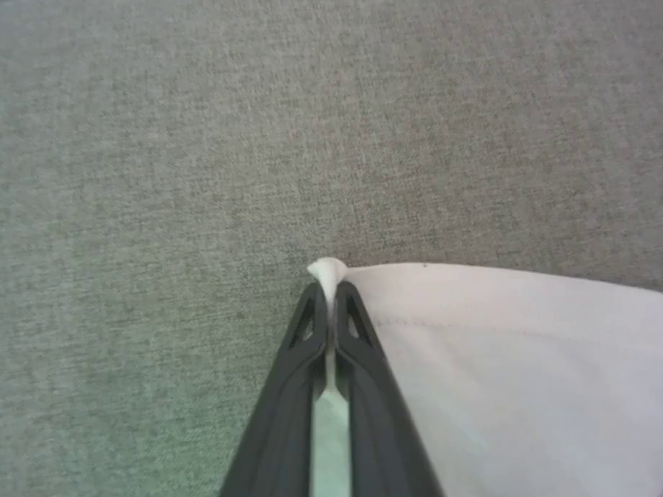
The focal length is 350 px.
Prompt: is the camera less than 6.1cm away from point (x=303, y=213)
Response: no

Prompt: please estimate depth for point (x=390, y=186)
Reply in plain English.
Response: I'd estimate 11.5cm.

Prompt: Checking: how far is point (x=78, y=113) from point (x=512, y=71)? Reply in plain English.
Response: It comes to 15.2cm.

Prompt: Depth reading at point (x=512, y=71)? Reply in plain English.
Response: About 12.0cm.

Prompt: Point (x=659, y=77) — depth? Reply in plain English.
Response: About 12.0cm.

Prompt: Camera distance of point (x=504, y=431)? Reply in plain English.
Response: It's 10.2cm away.

